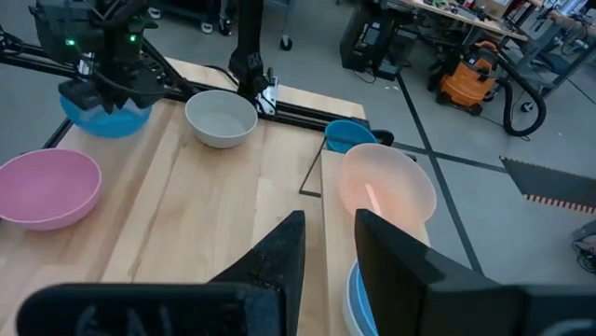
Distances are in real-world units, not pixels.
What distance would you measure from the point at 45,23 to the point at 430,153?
2.540m

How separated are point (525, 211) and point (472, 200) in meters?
0.477

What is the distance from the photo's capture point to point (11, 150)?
587 mm

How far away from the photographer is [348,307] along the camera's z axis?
34.6cm

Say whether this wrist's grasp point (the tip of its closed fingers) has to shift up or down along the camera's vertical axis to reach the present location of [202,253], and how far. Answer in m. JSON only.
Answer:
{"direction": "down", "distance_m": 0.134}

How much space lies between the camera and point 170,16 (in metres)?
2.818

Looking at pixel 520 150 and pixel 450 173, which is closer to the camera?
pixel 450 173

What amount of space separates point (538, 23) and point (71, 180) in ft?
12.786

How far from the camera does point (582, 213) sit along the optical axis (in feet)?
8.204

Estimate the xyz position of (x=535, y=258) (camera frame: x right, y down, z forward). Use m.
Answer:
(1.603, 0.592, 2.017)

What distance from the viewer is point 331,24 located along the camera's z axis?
3.758 meters

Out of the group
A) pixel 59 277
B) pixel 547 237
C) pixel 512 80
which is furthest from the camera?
pixel 512 80

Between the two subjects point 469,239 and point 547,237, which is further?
point 547,237

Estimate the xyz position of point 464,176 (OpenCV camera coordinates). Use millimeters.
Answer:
(1326, 52, 2404)

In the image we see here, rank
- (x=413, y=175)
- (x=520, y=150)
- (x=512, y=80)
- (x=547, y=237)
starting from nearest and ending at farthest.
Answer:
(x=413, y=175) → (x=547, y=237) → (x=520, y=150) → (x=512, y=80)

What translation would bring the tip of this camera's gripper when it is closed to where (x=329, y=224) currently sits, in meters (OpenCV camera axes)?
(0.039, 0.070, 0.387)

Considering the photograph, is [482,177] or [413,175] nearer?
[413,175]

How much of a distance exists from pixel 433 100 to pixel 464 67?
405mm

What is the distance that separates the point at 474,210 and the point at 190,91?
7.034 ft

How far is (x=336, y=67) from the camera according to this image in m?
3.060

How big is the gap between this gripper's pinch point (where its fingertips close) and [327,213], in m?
0.407

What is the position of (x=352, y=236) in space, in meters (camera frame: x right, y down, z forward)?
(0.087, 0.108, 0.492)

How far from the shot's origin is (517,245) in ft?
6.723

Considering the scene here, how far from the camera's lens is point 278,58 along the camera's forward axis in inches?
113.49

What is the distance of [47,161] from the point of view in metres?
0.526

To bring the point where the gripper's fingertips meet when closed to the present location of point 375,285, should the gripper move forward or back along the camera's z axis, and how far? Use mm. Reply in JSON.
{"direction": "back", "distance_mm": 25}

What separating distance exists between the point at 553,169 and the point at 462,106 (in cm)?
101.6
